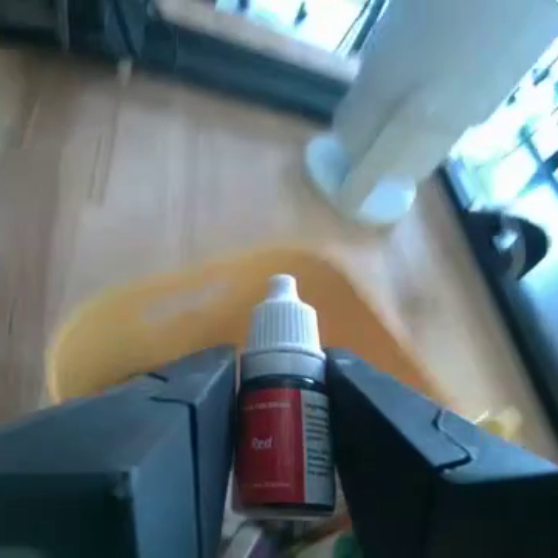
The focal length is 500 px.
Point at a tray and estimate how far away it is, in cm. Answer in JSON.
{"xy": [120, 335], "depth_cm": 20.4}
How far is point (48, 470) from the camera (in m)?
0.047
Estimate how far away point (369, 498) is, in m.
0.078
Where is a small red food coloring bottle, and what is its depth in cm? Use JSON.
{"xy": [281, 442], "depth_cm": 8.8}
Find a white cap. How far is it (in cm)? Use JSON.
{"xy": [281, 323], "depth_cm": 10.2}
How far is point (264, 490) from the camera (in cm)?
8.5
